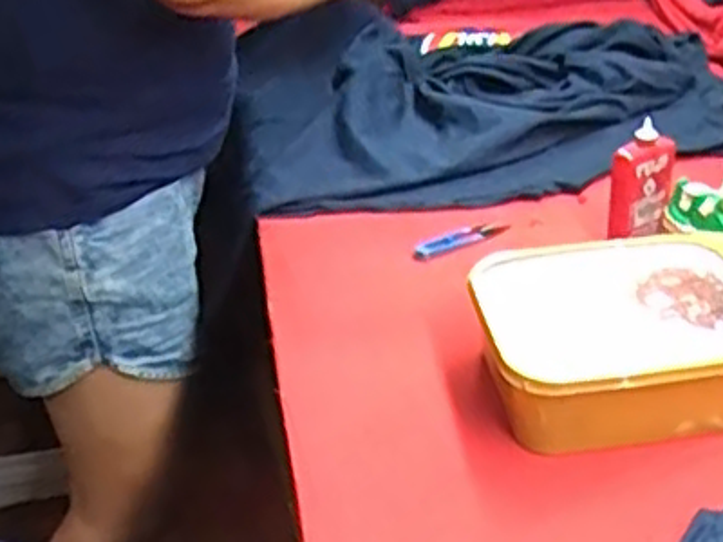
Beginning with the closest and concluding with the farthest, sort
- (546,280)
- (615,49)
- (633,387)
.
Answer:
(633,387) < (546,280) < (615,49)

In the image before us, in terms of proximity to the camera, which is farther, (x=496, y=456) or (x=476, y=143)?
(x=476, y=143)

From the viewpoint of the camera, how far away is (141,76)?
1.02 m

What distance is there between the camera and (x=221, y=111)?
3.578ft

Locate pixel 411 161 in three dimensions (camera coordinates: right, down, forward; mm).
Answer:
(52, -114, 1057)

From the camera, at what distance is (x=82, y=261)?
100.0cm

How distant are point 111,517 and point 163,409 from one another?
0.484ft

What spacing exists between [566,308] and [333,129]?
0.51m

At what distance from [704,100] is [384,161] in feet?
1.35

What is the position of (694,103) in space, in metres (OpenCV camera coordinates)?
(0.395, -0.198, 1.183)

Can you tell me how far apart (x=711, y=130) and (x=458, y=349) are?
0.55 meters

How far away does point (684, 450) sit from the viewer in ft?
2.19

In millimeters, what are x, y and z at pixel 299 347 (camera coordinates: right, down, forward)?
(-48, 60, 789)

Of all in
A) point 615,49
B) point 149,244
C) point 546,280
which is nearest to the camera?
point 546,280

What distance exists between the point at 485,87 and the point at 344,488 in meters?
0.71

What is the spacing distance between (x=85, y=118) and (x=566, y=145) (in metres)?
0.52

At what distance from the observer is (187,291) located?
1085mm

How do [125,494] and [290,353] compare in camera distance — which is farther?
[125,494]

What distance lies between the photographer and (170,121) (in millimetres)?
1040

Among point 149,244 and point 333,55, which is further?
point 333,55

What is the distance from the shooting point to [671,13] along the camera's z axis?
1.49 meters

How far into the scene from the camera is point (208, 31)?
105.7cm

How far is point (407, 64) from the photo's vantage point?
4.138 feet
